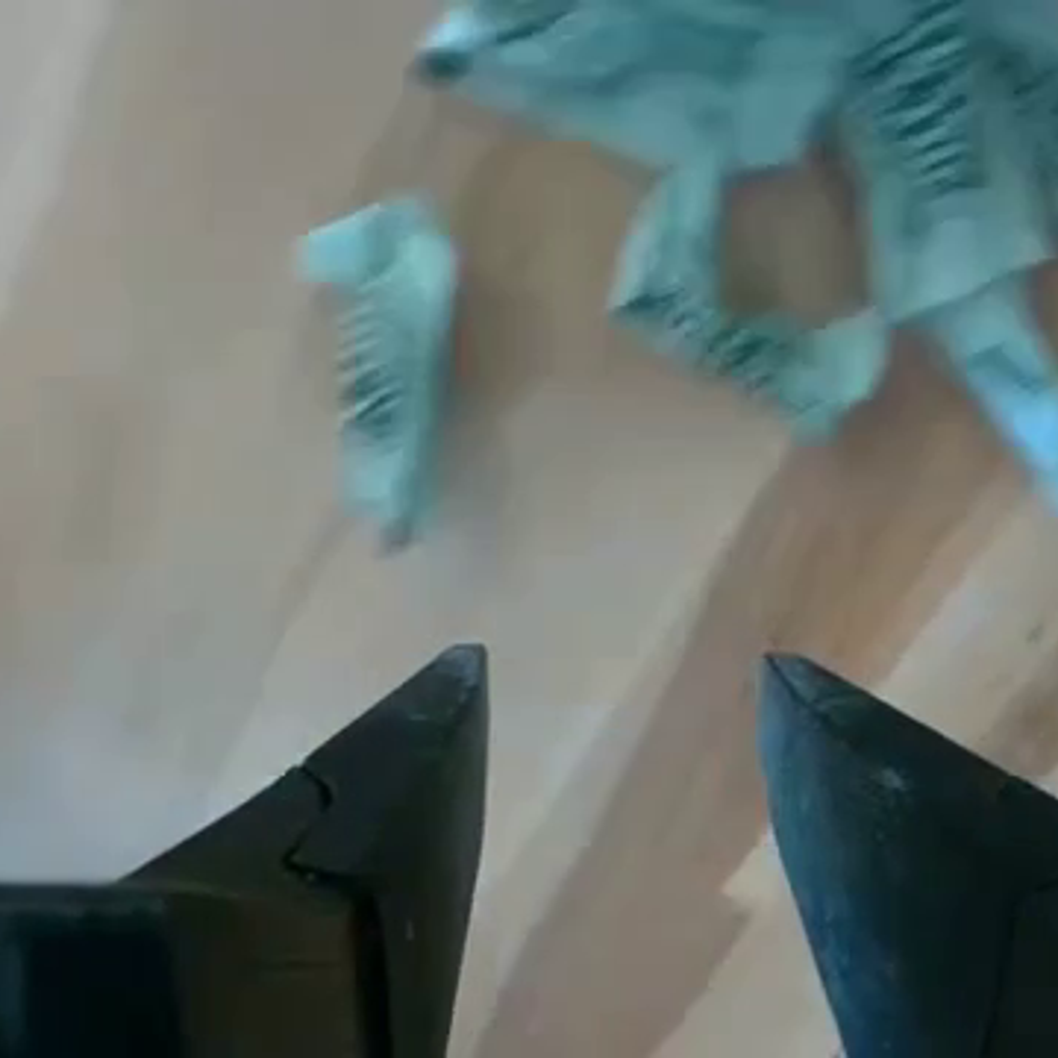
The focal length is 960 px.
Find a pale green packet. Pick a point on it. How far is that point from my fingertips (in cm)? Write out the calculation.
Where the fingertips would meet: pixel (638, 704), depth ≈ 11.0 cm
Pale green packet: pixel (377, 254), depth ≈ 15.3 cm
Forward = object depth - fingertip depth = 15.3 - 11.0 = 4.3 cm
Right of the fingertips ≈ -3.8 cm
Down from the fingertips ≈ -6.5 cm
Total distance = sqrt(forward^2 + right^2 + down^2) = sqrt(4.3^2 + (-3.8)^2 + (-6.5)^2) = 8.7 cm
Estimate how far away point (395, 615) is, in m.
0.187
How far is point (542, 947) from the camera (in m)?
0.217
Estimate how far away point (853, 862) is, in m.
0.086
